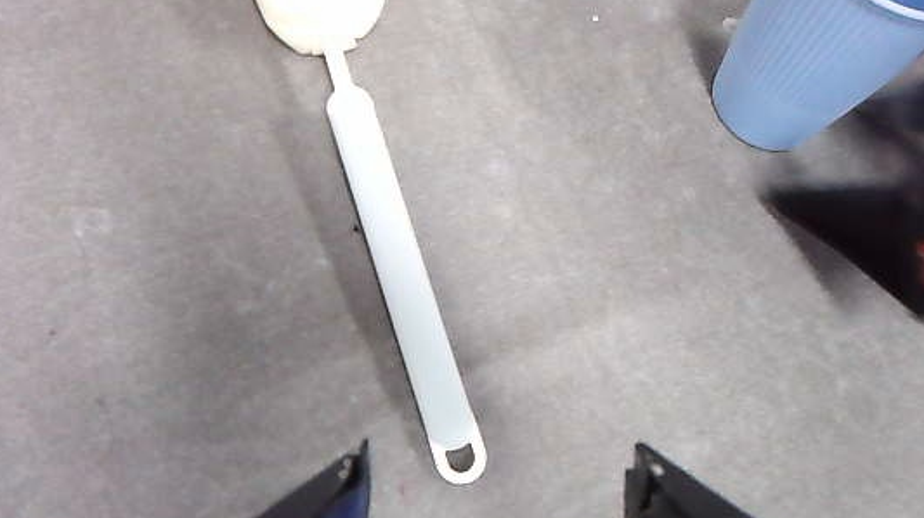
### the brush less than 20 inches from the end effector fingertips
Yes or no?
yes

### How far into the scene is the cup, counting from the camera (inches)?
11.0 inches

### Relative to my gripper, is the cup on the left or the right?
right

